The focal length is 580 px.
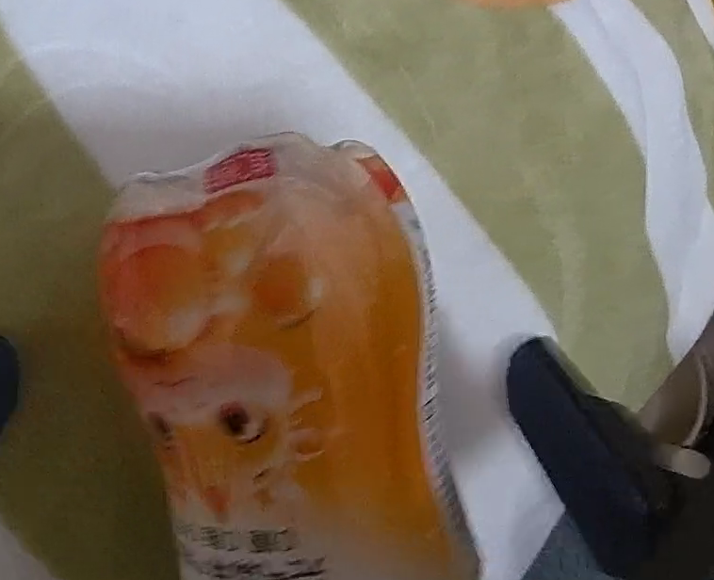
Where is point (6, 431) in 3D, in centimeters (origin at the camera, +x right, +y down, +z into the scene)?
(-7.1, 3.3, 10.4)

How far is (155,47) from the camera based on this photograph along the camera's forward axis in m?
0.122

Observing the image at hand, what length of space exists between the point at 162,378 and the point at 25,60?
84 millimetres

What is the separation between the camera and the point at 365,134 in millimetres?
146

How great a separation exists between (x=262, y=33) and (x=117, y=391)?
0.093 m

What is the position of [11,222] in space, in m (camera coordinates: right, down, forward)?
(-0.072, -0.012, 0.107)

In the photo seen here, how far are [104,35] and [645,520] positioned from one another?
0.143 m

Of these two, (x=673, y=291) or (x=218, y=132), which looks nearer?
(x=218, y=132)

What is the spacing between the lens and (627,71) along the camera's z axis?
0.199 m

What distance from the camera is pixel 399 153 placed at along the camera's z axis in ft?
0.492

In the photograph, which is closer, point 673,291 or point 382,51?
point 382,51

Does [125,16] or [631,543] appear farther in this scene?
[125,16]

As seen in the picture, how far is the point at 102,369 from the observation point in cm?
11.4

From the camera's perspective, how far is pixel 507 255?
0.538 ft

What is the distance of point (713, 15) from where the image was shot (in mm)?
242

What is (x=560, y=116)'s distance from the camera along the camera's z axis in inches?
7.09
